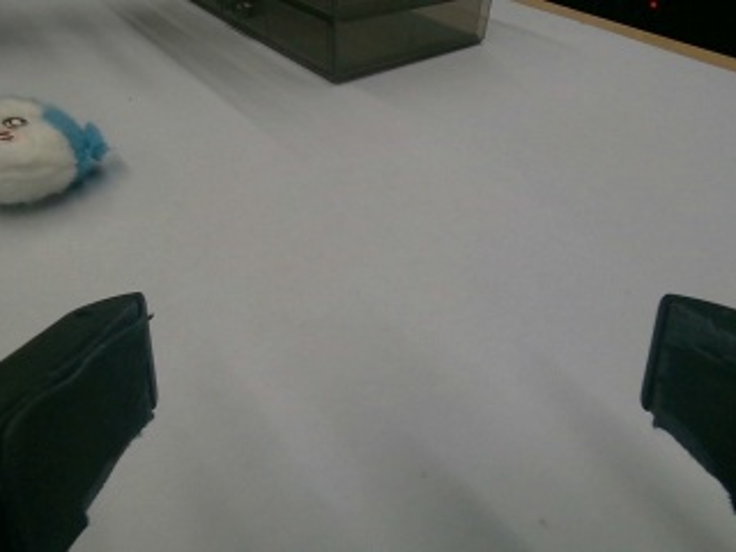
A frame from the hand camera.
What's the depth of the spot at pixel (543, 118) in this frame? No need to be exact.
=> Close to 28 cm.
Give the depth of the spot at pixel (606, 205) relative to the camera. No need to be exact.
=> Approximately 22 cm.
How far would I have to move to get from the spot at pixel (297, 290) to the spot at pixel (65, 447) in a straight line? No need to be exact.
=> Roughly 11 cm in a straight line.
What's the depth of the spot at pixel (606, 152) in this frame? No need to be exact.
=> About 25 cm from the camera.
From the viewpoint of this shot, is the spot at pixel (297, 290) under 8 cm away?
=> no
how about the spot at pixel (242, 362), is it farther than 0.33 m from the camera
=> no
